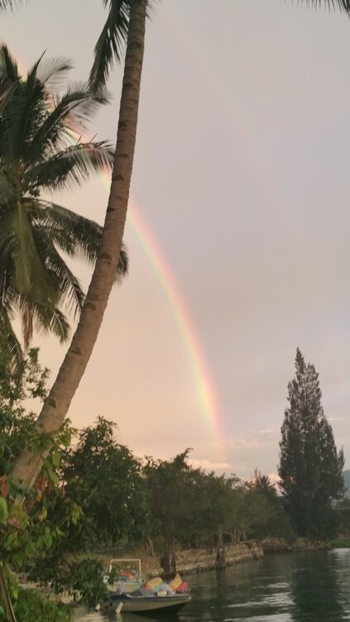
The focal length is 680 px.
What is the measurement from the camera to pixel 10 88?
183 inches

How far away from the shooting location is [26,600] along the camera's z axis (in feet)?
30.9

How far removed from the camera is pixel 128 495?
53.2ft

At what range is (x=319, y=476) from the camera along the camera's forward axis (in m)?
77.6

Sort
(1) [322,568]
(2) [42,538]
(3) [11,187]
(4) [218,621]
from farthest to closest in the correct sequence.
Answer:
(1) [322,568] > (4) [218,621] > (3) [11,187] > (2) [42,538]

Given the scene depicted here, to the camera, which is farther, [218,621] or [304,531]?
[304,531]

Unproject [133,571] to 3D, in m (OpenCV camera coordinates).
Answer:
(-2.25, 14.26, 38.13)

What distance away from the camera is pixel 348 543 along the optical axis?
79401 millimetres

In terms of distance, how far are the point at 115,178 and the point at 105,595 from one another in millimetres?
9651

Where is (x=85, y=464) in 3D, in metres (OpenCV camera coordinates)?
(-2.23, 3.83, 17.33)

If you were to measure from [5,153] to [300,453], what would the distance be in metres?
66.9

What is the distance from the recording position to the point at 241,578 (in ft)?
156

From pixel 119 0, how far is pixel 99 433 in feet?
34.1

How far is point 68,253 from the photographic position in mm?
19850

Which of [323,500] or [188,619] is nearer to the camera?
[188,619]

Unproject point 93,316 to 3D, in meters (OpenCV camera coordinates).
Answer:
(-1.02, 0.06, 8.61)

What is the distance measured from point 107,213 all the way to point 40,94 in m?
9.35

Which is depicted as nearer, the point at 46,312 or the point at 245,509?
the point at 46,312

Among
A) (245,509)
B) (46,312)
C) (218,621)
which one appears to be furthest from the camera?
(245,509)

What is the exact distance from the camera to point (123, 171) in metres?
9.32

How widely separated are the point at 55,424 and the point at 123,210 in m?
3.00

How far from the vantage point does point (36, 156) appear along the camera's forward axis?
17.6 meters

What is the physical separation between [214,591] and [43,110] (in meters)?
29.9
